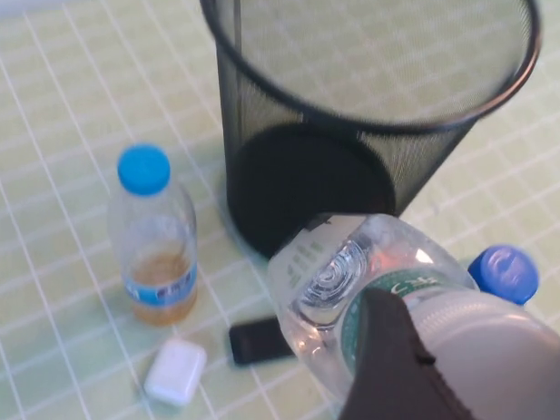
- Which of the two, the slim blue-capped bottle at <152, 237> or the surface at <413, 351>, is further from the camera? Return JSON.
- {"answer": "slim blue-capped bottle at <152, 237>"}
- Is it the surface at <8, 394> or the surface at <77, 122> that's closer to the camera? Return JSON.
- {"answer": "surface at <8, 394>"}
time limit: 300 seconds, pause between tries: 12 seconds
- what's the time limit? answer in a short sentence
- the time limit is 300 seconds.
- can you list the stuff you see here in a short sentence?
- there's a black mesh basket, a clear bottle by the gripper, a blue-capped bottle with amber liquid, a small white case, a small black object and a round blue item.
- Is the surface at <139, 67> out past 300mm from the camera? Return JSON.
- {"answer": true}
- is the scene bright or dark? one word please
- bright
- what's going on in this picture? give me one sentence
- a dark gripper is holding a clear plastic bottle near a black mesh basket, with a few small items around it on a pale green grid-patterned surface.
